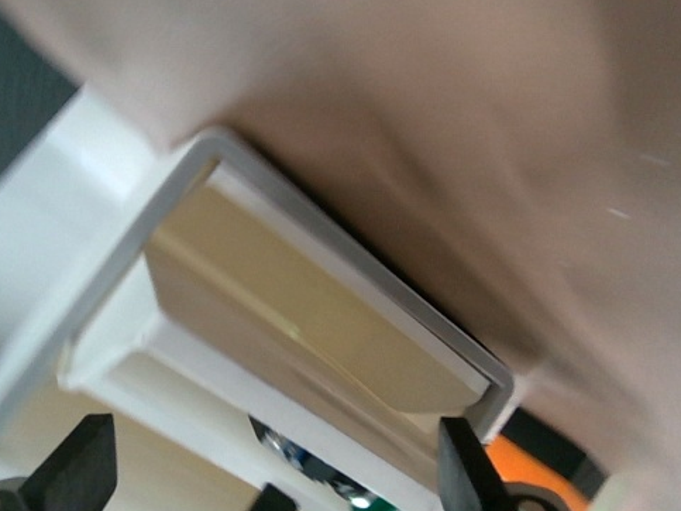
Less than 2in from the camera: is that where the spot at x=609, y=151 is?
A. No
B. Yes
A. No

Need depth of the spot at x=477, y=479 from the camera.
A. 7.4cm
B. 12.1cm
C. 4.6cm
B. 12.1cm

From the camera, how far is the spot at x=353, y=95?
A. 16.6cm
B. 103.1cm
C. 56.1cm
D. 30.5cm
A. 16.6cm

